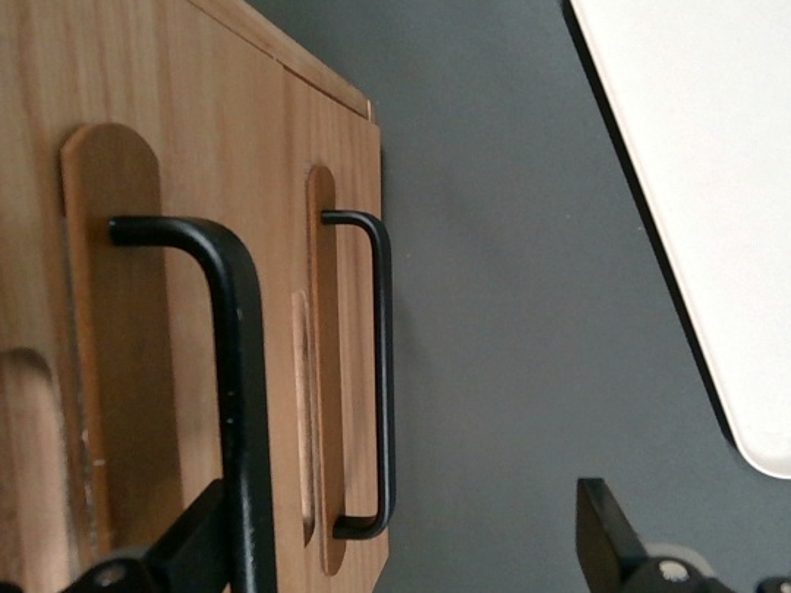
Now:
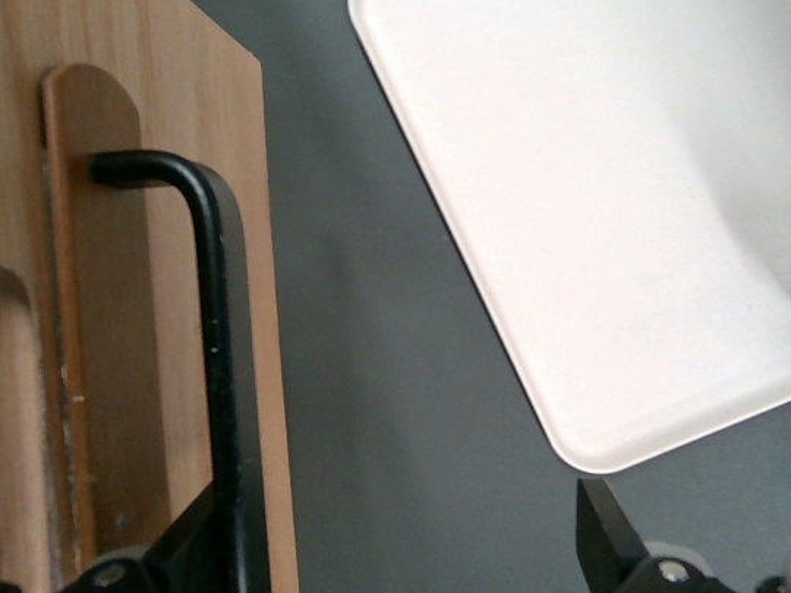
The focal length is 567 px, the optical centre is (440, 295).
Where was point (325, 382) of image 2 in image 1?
[498, 367]
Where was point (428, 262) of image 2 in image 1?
[620, 251]
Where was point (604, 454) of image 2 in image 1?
[788, 459]
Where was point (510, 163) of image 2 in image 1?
[721, 152]
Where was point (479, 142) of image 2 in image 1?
[689, 128]
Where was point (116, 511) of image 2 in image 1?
moved
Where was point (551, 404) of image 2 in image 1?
[736, 405]
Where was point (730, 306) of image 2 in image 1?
out of view
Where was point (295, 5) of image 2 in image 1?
out of view
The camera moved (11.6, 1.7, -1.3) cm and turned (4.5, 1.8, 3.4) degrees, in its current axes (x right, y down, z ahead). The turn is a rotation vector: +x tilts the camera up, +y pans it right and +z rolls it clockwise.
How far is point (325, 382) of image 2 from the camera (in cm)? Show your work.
Same point in image 1: (498, 367)
Lens distortion: small
With the camera's turn undone = (498, 367) rotated by (-4.5, -1.8, -3.4) degrees = (486, 409)
Disparity in x = 486 - 325 = 161 px
Pixels from centre = 486 - 440 = 46 px
Depth = (focal length * move right - pixels from centre * move ahead) / disparity = (567 * 11.6 - 46 * (-1.3)) / 161 = (6577.2 - (-59.8)) / 161 = 6637 / 161 = 41.2 cm
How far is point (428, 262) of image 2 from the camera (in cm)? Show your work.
Same point in image 1: (620, 251)
Lens distortion: small
With the camera's turn undone = (620, 251) rotated by (-4.5, -1.8, -3.4) degrees = (598, 286)
Disparity in x = 598 - 428 = 170 px
Pixels from centre = 598 - 440 = 158 px
Depth = (focal length * move right - pixels from centre * move ahead) / disparity = (567 * 11.6 - 158 * (-1.3)) / 170 = (6577.2 - (-205.4)) / 170 = 6782.6 / 170 = 39.9 cm
